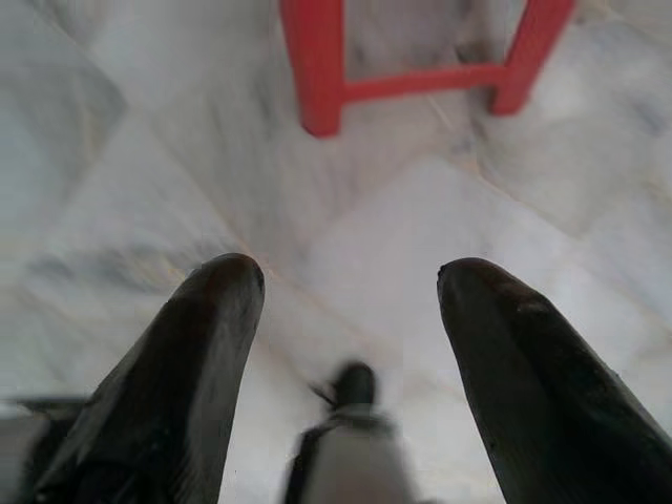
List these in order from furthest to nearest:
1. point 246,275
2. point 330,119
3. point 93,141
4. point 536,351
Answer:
point 93,141 > point 330,119 > point 246,275 > point 536,351

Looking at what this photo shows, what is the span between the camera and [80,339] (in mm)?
672

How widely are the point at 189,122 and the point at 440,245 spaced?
440mm

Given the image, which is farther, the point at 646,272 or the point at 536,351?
the point at 646,272

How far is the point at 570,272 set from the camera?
61.1cm

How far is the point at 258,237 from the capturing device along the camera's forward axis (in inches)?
25.64

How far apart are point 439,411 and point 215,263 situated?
1.965 ft

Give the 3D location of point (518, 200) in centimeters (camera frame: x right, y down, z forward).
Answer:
(27.4, -7.0, 62.0)

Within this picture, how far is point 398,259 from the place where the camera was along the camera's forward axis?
2.061 ft

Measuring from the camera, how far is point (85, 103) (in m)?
0.713

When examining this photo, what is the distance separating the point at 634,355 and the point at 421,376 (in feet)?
1.011

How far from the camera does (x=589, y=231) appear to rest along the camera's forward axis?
2.006 feet

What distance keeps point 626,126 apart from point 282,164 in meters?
0.513

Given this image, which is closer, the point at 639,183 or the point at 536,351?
the point at 536,351

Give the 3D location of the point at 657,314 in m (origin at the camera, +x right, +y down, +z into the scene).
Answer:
(0.468, 0.097, 0.600)

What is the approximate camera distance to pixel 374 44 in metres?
0.650

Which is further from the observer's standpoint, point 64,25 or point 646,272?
point 64,25

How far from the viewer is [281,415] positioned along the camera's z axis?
0.633 metres

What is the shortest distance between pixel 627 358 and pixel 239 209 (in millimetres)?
614

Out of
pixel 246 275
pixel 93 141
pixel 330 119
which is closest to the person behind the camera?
pixel 246 275

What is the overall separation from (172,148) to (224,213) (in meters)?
0.138

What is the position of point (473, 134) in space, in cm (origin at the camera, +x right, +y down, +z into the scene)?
(21.0, -16.8, 62.9)

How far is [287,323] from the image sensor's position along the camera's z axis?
63.9 centimetres
